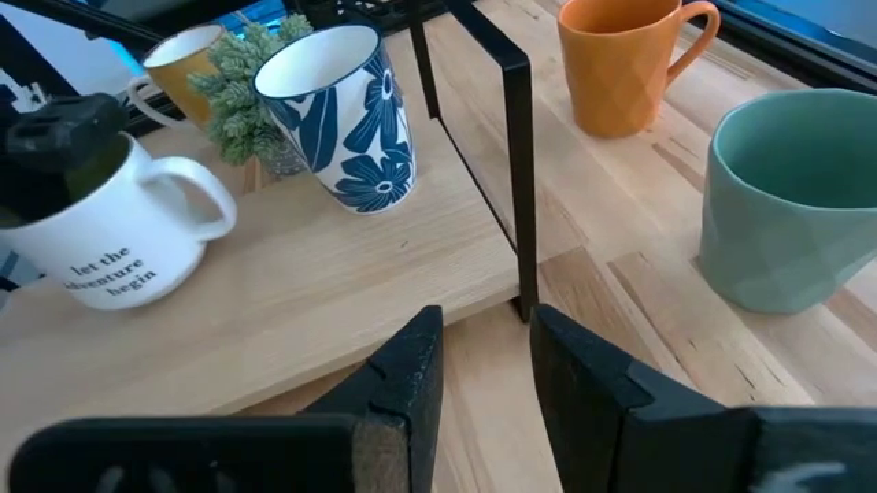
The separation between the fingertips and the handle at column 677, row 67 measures 35.4 centimetres.
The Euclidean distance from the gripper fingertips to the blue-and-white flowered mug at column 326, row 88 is 18.7 centimetres.
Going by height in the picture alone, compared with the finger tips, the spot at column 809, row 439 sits lower.
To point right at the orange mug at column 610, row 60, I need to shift 10.9 centimetres to the right and 6.9 centimetres up.
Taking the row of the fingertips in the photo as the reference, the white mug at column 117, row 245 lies above it.
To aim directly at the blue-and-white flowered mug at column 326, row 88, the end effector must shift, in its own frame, up.
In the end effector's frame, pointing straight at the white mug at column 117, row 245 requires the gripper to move down.
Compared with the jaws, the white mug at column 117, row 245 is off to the left.
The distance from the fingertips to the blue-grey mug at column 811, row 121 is 23.4 centimetres.
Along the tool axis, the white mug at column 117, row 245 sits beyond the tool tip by 15.9 centimetres.
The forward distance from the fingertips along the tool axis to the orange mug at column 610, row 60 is 25.8 centimetres.
